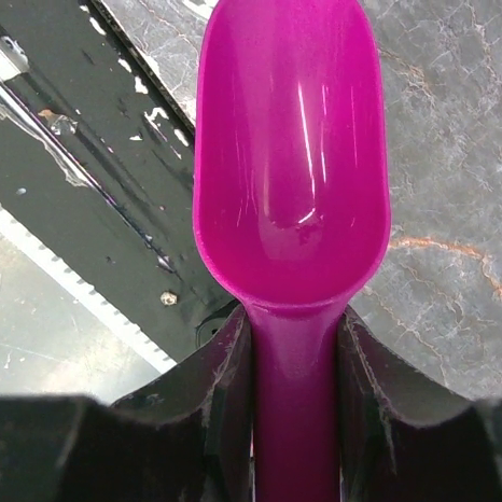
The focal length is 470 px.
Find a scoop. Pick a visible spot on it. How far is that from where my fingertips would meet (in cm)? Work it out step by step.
Where the fingertips would meet: pixel (296, 312), depth ≈ 15.0 cm
Scoop: pixel (292, 189), depth ≈ 14.8 cm
Ahead = object depth - fingertip depth = 14.8 - 15.0 = -0.2 cm
Right of the fingertips ≈ -0.1 cm
Down from the fingertips ≈ -3.9 cm
Straight-line distance = sqrt(ahead^2 + right^2 + down^2) = sqrt((-0.2)^2 + (-0.1)^2 + (-3.9)^2) = 3.9 cm
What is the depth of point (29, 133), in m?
0.249
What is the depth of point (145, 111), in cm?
25.4
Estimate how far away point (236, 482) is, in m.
0.087
